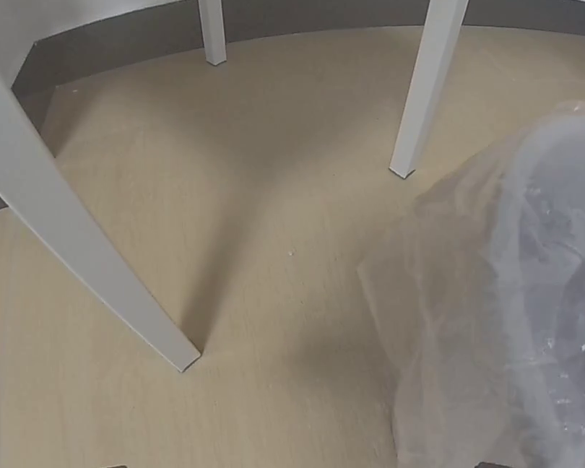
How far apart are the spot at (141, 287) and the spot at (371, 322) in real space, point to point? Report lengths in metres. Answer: Just about 0.221 metres.
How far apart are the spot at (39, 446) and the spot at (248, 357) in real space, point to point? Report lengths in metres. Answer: Just about 0.222 metres.
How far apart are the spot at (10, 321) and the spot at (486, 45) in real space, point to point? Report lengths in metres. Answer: Just about 0.903 metres.
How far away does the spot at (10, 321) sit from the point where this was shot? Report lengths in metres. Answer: I'd say 0.345 metres.
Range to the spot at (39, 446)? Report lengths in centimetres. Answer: I'd say 27.2 centimetres.
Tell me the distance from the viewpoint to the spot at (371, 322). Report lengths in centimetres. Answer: 34.5 centimetres.
